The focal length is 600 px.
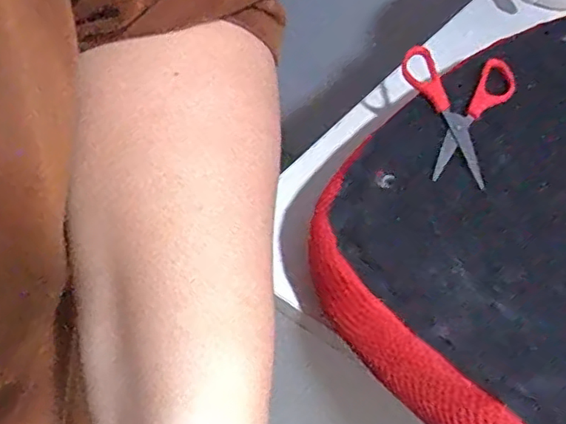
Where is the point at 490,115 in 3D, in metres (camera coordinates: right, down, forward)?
(0.154, -0.072, 0.438)

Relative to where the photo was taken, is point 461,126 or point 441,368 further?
point 461,126

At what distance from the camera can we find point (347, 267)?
357 millimetres

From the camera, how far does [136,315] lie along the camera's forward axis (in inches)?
6.92

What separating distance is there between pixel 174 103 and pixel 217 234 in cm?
5.3

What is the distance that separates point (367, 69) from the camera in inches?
43.12

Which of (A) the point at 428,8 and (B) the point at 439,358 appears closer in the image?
(B) the point at 439,358

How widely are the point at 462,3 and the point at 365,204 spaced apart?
0.514 m

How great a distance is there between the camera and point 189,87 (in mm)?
211

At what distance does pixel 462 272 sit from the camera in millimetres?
354

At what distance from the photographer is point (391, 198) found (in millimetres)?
400

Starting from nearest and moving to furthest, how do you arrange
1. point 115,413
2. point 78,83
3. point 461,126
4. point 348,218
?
point 115,413
point 78,83
point 348,218
point 461,126

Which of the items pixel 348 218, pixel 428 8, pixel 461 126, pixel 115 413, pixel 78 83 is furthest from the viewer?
pixel 428 8

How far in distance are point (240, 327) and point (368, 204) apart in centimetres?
24.0

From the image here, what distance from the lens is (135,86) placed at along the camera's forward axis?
207mm

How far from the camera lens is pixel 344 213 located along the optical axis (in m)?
0.388

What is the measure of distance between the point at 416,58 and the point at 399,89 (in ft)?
0.171

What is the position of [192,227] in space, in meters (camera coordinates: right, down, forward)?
(-0.028, 0.005, 0.184)

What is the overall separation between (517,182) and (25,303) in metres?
0.313

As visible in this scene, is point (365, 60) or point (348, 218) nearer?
point (348, 218)

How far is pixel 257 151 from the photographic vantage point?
8.60 inches

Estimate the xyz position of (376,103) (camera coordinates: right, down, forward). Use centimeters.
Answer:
(8.7, -10.0, 54.8)

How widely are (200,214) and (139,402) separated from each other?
0.057m
